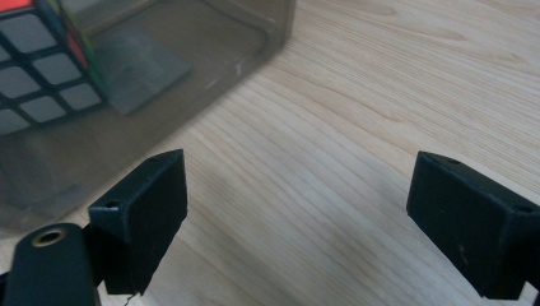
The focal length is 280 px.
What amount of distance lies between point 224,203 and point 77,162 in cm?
8.2

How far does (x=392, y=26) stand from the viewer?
197mm

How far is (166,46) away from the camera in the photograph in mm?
189

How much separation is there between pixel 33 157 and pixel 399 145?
191 millimetres

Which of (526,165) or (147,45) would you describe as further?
(147,45)

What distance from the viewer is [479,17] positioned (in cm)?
20.0

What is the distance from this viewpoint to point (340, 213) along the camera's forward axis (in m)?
0.124

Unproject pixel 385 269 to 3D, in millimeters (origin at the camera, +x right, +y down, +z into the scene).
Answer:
(47, 47, 111)

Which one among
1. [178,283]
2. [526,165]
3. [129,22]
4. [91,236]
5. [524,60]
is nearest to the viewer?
[91,236]

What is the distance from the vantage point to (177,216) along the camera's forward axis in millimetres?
86

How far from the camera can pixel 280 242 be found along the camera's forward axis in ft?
0.387

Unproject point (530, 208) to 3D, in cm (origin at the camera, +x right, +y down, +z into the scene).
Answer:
(5.8, 1.2, 6.1)

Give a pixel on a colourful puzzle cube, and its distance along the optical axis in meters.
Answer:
[38,70], 0.126 meters

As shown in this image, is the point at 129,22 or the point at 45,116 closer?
the point at 45,116

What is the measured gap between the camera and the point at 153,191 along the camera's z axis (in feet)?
0.236

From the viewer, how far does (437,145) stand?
142 mm

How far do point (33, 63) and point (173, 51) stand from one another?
0.264ft
